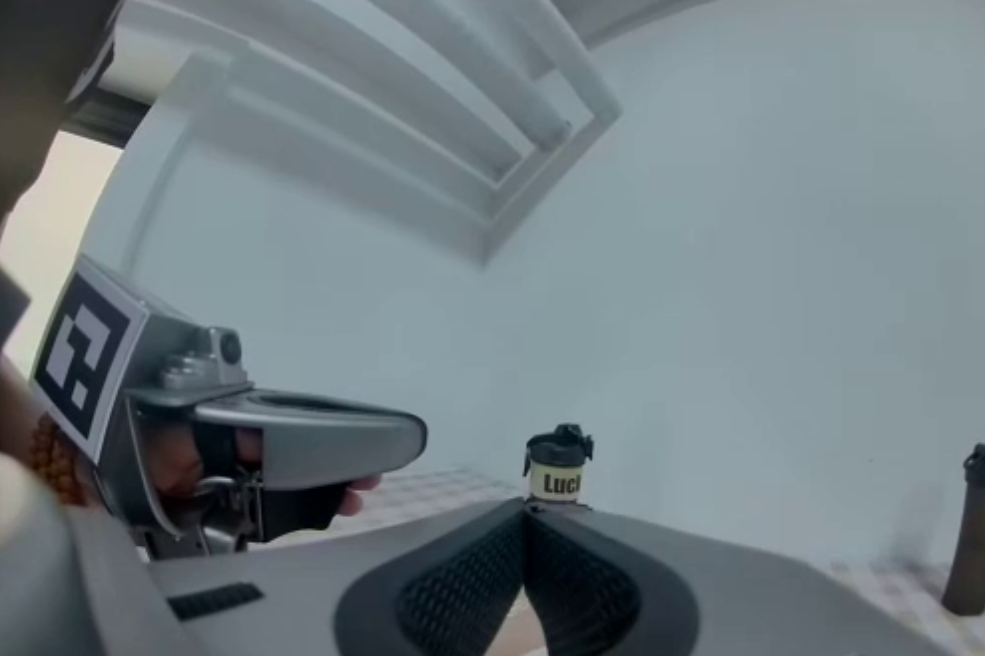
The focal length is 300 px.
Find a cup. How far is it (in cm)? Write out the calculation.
Position in the image: (559, 465)
Edges: (525, 463), (585, 463)
Apparent size = 585 − 525 = 60 px
Real size ≈ 9.0 cm
Distance from the camera = focal length × real size ÷ apparent size = 300 × 9.0 ÷ 60 = 45.0 cm
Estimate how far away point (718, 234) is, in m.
0.559
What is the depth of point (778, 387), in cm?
44.9
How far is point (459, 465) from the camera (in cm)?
93.4
